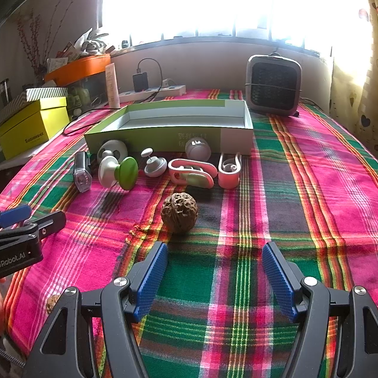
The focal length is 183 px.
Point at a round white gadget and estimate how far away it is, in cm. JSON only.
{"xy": [197, 146], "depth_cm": 18.9}
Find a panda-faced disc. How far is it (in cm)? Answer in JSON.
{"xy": [112, 150], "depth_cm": 19.6}
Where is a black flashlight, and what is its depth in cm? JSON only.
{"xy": [83, 175], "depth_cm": 16.2}
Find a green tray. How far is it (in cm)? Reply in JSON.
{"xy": [170, 138], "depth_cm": 20.9}
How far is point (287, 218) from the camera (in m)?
0.15
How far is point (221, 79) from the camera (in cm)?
58.1
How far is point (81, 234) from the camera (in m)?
0.13
